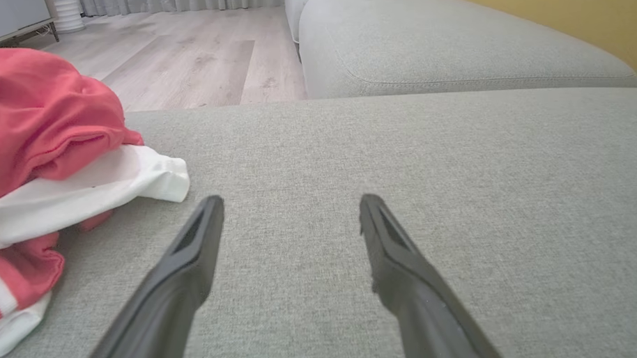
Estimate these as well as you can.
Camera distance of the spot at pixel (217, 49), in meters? 1.996
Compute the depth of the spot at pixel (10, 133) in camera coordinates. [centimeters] 15.6
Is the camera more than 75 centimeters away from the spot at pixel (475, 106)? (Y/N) N
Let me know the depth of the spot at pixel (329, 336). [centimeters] 15.7
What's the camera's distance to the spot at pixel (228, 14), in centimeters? 300.9
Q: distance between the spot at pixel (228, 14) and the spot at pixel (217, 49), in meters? 1.253
